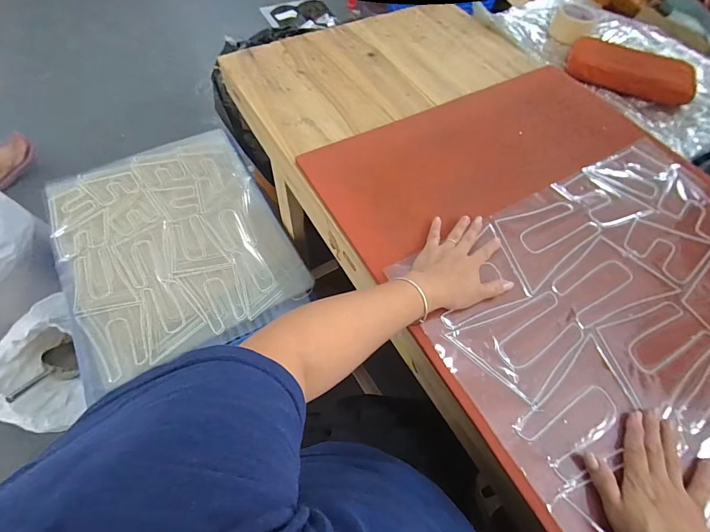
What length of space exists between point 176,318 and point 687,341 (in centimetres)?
84.5

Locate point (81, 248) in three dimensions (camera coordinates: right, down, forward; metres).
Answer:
(-0.599, -0.038, 0.789)

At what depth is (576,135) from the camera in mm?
616

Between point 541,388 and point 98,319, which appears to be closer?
point 541,388

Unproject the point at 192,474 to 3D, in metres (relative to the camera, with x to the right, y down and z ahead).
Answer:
(-0.059, 0.076, 0.129)

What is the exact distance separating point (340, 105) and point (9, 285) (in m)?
0.926

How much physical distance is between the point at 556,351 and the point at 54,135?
223.0 cm

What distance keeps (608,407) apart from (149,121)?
1.991 metres

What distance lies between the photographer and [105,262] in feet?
2.557

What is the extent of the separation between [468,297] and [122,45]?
2352mm

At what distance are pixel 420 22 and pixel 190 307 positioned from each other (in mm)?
824

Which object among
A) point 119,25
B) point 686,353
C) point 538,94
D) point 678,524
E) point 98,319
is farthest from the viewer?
point 119,25

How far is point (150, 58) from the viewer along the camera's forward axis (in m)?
1.867

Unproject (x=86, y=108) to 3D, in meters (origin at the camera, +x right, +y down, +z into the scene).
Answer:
(-1.316, -0.771, 1.772)

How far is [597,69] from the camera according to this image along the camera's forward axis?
78.3cm

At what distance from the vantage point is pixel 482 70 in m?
0.748

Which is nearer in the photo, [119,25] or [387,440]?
[387,440]

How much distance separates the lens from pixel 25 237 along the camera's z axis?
0.898 m

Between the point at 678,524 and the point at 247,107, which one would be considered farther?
the point at 247,107

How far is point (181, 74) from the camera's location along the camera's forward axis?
71.91 inches

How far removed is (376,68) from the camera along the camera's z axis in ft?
2.405

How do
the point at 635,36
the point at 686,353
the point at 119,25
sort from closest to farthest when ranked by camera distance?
1. the point at 686,353
2. the point at 635,36
3. the point at 119,25

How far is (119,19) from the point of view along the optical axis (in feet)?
6.594
